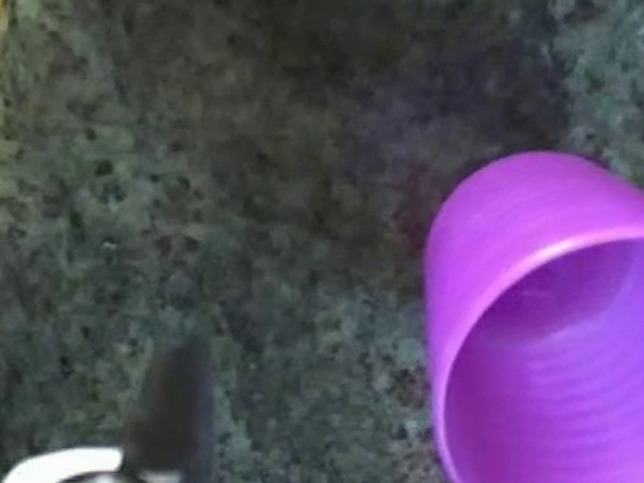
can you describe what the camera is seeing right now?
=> a bright purple cup lies on its side on a dark, speckled grey-green surface, with its open end facing the lower right. at the bottom left there's a blurry dark finger-like part with a bit of white next to it, probably part of the gripper. the rest of the surface is mostly clear.
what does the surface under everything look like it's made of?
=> it looks like speckled stone, maybe granite.
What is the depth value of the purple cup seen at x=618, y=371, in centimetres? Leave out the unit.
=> 30.8
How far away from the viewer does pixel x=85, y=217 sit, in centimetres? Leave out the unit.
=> 31.2
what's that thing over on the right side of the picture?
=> it's a purple cup tipped on its side.
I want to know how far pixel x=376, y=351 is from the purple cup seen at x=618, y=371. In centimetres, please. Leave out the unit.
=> 6.5
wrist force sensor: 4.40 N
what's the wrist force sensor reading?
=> it's reading 4.40 N.
